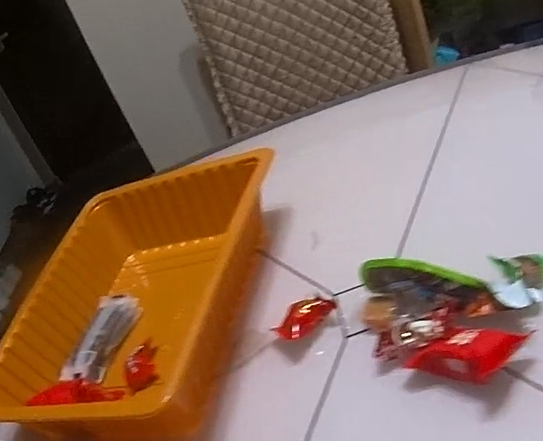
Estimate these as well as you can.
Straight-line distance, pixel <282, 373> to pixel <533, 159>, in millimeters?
Roughly 287 mm in a straight line.

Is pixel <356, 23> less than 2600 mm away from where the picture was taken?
Yep.

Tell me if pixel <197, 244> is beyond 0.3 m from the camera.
Yep.

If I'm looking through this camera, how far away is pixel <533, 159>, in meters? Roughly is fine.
Estimated at 0.44 m.

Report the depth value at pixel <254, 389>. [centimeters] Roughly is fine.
It's 36 cm away.

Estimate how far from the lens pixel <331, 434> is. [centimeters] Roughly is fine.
Somewhere near 31 cm.

